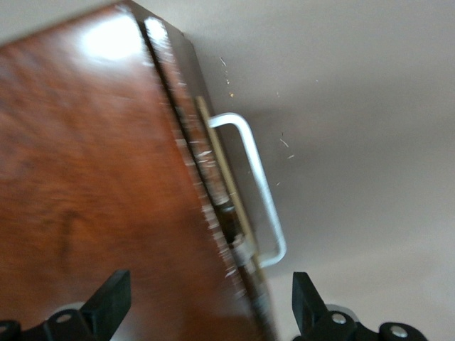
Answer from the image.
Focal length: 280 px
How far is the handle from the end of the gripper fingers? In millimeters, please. 158
